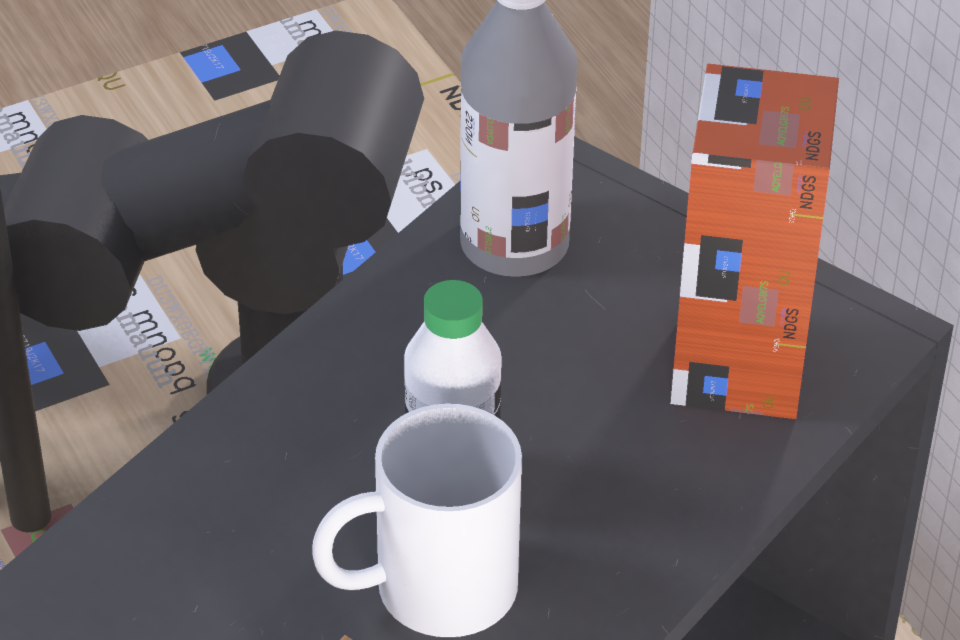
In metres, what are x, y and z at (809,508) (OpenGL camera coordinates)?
(0.210, -0.120, -1.692)

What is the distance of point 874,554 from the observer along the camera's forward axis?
1677 mm

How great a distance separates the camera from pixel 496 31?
1.466 m

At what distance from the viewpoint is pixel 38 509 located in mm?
1811

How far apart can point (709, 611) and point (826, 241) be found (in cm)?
62.2

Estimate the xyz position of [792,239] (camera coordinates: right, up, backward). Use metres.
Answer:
(0.164, 0.042, -1.393)

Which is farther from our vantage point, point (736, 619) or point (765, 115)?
point (736, 619)

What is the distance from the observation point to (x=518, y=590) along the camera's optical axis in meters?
1.396

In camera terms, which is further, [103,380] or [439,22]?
[439,22]

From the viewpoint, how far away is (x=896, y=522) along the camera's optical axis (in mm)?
1646

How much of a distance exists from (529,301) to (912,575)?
0.916 metres

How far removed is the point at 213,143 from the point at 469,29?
1535mm

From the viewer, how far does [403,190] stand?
207.9 cm

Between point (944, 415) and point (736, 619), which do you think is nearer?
point (736, 619)

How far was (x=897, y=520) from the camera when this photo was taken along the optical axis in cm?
164.4

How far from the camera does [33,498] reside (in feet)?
5.910

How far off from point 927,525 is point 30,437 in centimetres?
88.1
